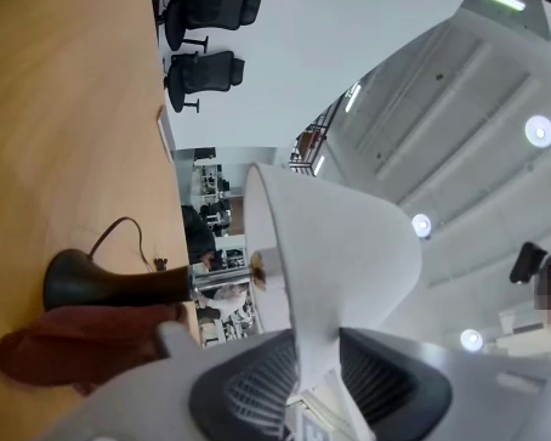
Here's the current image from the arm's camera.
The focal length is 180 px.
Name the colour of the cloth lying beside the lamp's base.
Dark reddish brown
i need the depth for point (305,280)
roughly 9.6cm
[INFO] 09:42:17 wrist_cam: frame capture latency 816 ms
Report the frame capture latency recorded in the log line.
The recorded frame capture latency is 816 ms.
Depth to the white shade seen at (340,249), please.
roughly 10.7cm
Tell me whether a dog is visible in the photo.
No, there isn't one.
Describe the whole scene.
The view is turned on its side and shows a table lamp standing on a wooden surface, with a cloth next to its base and gripper fingers close to its shade. Behind it is a large indoor space with office chairs, cluttered shelves and round ceiling lights.
